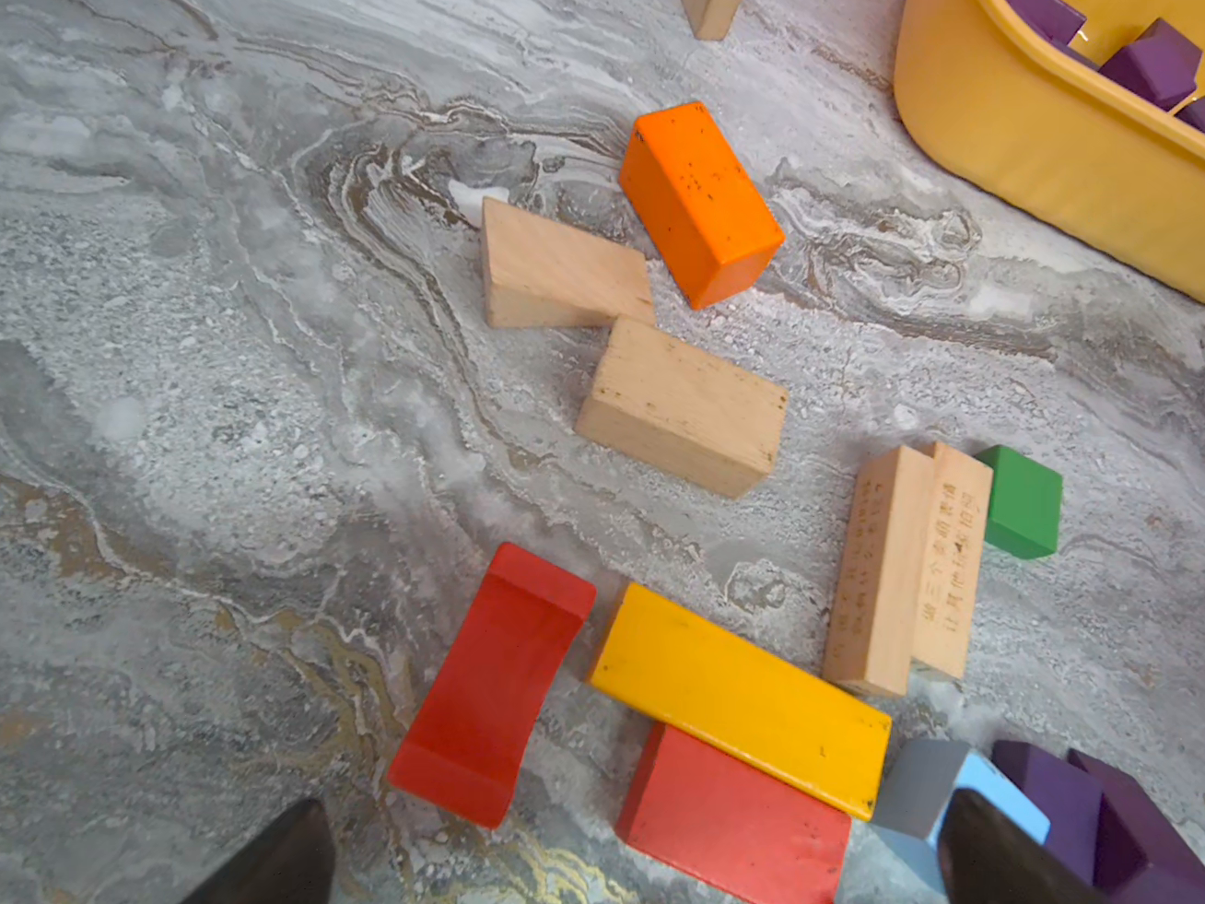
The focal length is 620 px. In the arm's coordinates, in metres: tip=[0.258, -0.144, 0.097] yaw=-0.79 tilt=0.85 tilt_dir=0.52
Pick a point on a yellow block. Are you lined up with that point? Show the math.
Yellow block: at (673, 666)
Spot straight below the gripper: (552, 769)
Offset right in the picture ~ 0.031 m
Offset up in the picture ~ 0.026 m
Picture right, in the arm's axes = (cos(yaw), sin(yaw)) = (cos(-0.79), sin(-0.79)) = (0.704, -0.710)
Picture up, in the arm's axes = (-sin(yaw), cos(yaw)) = (0.710, 0.704)
Move = offset right * picture right + offset up * picture up = 0.031 * (0.704, -0.710) + 0.026 * (0.710, 0.704) = (0.040, -0.004) m
New position = tip + move = (0.258, -0.144) + (0.040, -0.004) = (0.298, -0.148) m
Distance to move = sqrt(0.040**2 + (-0.004)**2) = 0.040 m
Lined up (within 0.02 m)? 0.040 >= 0.02, so no
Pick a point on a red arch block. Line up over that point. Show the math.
Red arch block: at (458, 762)
Spot straight below the gripper: (552, 769)
Offset right in the picture ~ -0.027 m
Offset up in the picture ~ 0.004 m
Picture right, in the arm's axes = (cos(yaw), sin(yaw)) = (cos(-0.79), sin(-0.79)) = (0.704, -0.710)
Picture up, in the arm's axes = (-sin(yaw), cos(yaw)) = (0.710, 0.704)
Move = offset right * picture right + offset up * picture up = -0.027 * (0.704, -0.710) + 0.004 * (0.710, 0.704) = (-0.016, 0.022) m
New position = tip + move = (0.258, -0.144) + (-0.016, 0.022) = (0.242, -0.122) m
Distance to move = sqrt((-0.016)**2 + 0.022**2) = 0.027 m
Already lined up (within 0.02 m)? 0.027 >= 0.02, so no
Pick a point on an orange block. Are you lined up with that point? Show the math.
Orange block: at (685, 182)
Spot straight below the gripper: (552, 769)
Offset right in the picture ~ 0.034 m
Offset up in the picture ~ 0.173 m
Picture right, in the arm's axes = (cos(yaw), sin(yaw)) = (cos(-0.79), sin(-0.79)) = (0.704, -0.710)
Picture up, in the arm's axes = (-sin(yaw), cos(yaw)) = (0.710, 0.704)
Move = offset right * picture right + offset up * picture up = 0.034 * (0.704, -0.710) + 0.173 * (0.710, 0.704) = (0.147, 0.098) m
New position = tip + move = (0.258, -0.144) + (0.147, 0.098) = (0.405, -0.046) m
Distance to move = sqrt(0.147**2 + 0.098**2) = 0.177 m
Lined up (within 0.02 m)? 0.177 >= 0.02, so no
